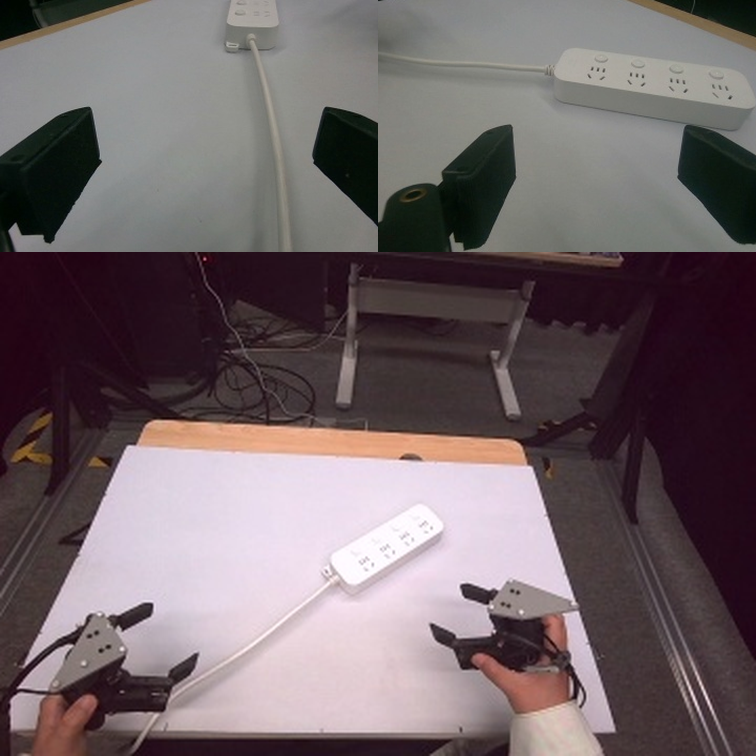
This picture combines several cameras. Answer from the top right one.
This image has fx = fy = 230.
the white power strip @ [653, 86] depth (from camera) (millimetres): 231
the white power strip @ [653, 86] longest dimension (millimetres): 197
